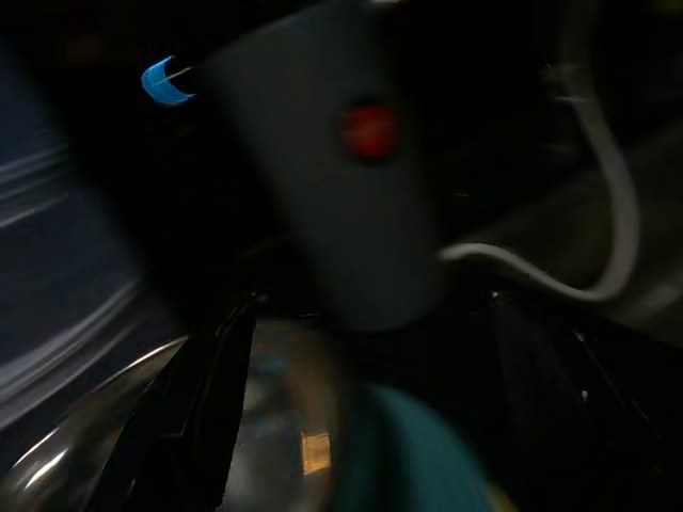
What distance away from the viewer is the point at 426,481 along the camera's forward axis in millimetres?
180

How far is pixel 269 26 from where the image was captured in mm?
278

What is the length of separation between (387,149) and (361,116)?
0.099 ft

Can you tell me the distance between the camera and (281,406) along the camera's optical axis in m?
0.189

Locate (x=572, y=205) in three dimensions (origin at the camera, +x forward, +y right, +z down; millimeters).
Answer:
(485, 258, -53)

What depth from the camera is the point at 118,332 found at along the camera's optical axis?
0.978 feet

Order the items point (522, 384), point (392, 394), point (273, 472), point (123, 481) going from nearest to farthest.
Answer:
point (123, 481)
point (522, 384)
point (273, 472)
point (392, 394)

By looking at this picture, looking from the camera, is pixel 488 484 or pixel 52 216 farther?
pixel 52 216

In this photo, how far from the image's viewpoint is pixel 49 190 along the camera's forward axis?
279 mm

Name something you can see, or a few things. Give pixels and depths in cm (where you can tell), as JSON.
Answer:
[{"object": "bowl", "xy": [117, 428]}, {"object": "grey canister", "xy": [352, 181], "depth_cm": 31.5}]

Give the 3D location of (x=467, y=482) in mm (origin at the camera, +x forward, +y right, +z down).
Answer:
(176, 51, 95)

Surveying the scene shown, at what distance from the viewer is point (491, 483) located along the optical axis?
0.177 meters

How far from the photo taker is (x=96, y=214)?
30.9 centimetres

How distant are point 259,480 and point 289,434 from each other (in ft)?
0.068

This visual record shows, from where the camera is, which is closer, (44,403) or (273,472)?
(273,472)

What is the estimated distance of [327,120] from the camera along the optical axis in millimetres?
298

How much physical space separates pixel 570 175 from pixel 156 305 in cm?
47.1
